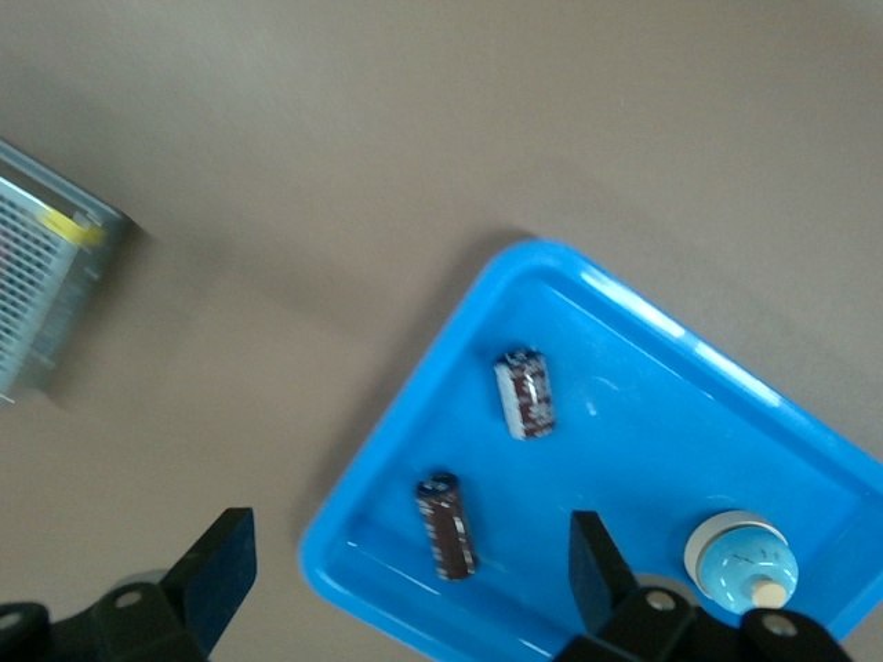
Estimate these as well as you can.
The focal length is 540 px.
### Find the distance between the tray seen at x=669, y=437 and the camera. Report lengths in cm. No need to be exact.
34

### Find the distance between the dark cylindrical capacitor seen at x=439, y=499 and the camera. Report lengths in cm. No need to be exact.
32

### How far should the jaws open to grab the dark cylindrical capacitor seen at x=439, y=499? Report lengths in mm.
24

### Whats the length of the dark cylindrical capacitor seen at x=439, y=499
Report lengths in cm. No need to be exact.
7

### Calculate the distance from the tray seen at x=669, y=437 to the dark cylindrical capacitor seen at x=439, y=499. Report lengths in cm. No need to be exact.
15

